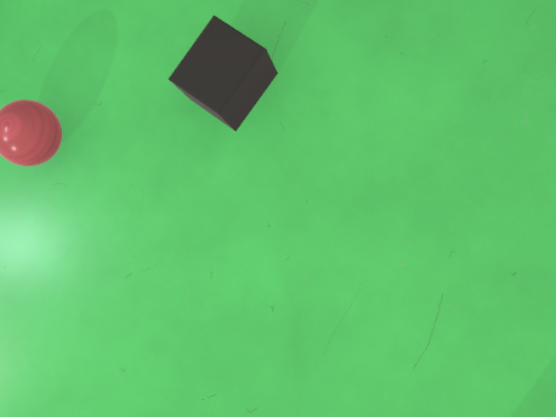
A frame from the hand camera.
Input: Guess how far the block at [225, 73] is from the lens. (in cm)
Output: 31.2 centimeters
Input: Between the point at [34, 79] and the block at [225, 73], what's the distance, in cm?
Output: 15.6 centimeters
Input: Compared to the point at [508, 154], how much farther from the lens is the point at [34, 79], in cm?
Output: 5.3 centimeters
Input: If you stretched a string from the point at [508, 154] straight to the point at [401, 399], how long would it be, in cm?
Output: 15.1 centimeters
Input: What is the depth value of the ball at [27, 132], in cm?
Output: 33.4 centimeters
